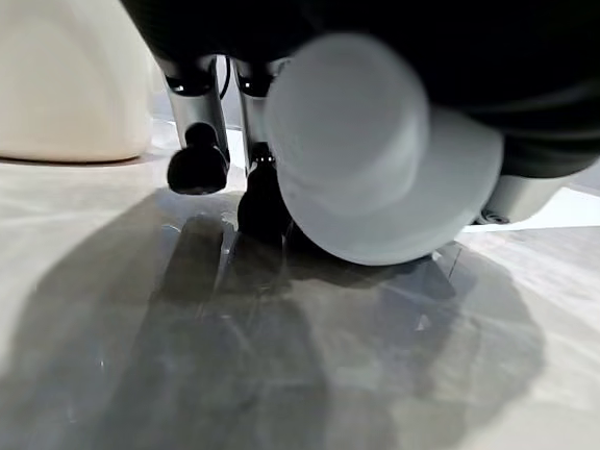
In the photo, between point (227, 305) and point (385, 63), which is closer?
point (385, 63)

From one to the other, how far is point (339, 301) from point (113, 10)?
7.37 inches

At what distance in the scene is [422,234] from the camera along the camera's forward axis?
8.7cm

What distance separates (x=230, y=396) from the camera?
6.4 cm

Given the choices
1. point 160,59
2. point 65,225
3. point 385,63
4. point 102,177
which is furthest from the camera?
point 102,177

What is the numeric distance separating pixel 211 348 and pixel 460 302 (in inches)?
3.41

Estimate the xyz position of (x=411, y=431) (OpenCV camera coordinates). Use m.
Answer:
(0.023, 0.042, 0.062)

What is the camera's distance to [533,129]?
61mm

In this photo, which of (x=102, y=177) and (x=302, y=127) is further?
(x=102, y=177)

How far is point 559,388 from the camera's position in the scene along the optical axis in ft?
0.255

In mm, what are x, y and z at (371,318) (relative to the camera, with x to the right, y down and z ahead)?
(22, 28, 95)

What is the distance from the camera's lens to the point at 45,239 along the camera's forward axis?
0.365 feet

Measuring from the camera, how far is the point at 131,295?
8.8cm

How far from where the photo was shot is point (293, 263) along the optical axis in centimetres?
11.9

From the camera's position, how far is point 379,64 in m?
0.062

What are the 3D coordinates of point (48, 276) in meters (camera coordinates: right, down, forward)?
(-0.072, 0.015, 0.094)

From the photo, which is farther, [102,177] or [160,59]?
[102,177]

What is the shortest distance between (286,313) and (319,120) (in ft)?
0.177

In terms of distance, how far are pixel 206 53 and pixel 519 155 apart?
3.08 inches

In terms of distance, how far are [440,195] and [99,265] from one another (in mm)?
100

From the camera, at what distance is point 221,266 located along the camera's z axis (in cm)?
11.1

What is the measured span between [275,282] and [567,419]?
83 mm

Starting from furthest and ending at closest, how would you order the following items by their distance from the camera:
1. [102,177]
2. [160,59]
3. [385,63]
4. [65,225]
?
[102,177]
[65,225]
[160,59]
[385,63]
